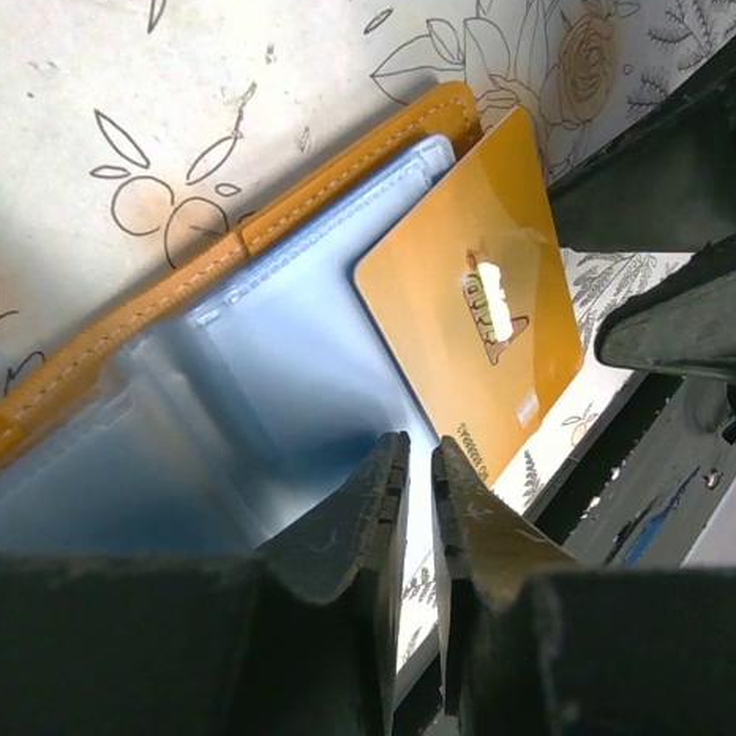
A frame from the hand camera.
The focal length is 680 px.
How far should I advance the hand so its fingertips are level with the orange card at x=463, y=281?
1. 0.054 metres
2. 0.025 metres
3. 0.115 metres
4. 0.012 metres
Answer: 2
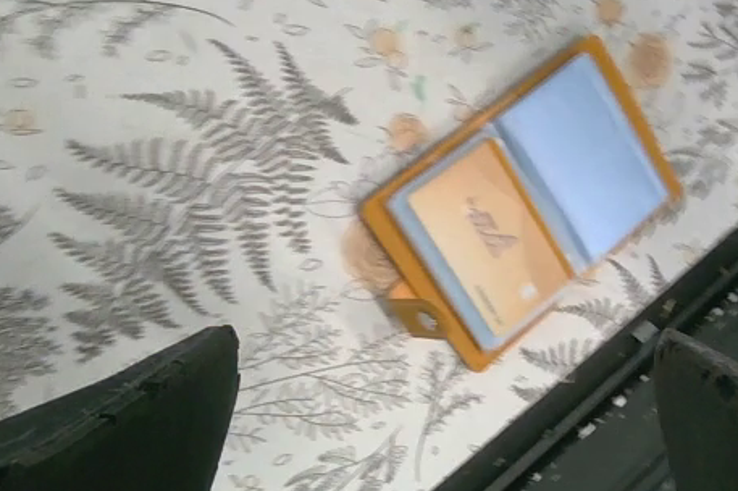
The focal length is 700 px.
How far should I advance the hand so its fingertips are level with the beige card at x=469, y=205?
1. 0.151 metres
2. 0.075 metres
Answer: 1
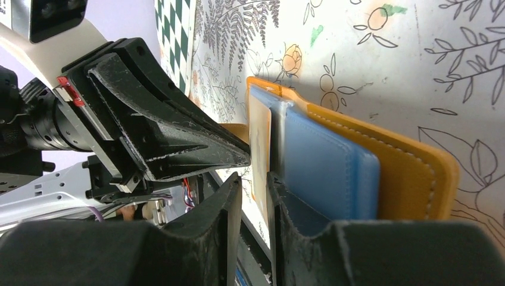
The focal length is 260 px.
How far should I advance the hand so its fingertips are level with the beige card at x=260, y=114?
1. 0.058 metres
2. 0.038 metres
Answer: 2
